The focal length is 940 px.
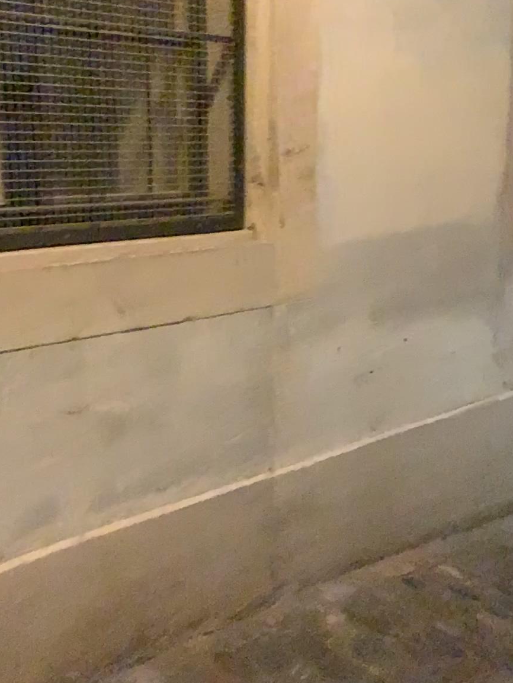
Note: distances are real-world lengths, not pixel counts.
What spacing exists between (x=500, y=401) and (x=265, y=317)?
123 centimetres

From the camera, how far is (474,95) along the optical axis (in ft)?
9.32

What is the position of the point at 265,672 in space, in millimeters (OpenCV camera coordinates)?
(20, 750, 2146)

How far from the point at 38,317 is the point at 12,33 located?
1.87ft

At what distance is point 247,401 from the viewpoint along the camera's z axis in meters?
2.32

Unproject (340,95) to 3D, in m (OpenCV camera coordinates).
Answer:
(0.21, -0.63, 2.39)

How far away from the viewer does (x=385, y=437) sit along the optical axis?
2.75m

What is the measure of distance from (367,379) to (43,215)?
110 centimetres

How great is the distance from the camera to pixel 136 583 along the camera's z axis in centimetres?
212

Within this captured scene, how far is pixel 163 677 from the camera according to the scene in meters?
2.09

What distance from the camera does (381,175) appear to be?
256 cm

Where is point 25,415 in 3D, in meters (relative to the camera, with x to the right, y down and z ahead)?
(-0.46, 0.15, 1.86)

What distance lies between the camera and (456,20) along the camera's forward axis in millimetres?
2709

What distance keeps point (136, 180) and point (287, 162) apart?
403mm

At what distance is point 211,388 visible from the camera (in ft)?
7.32

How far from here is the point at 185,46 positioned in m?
2.15
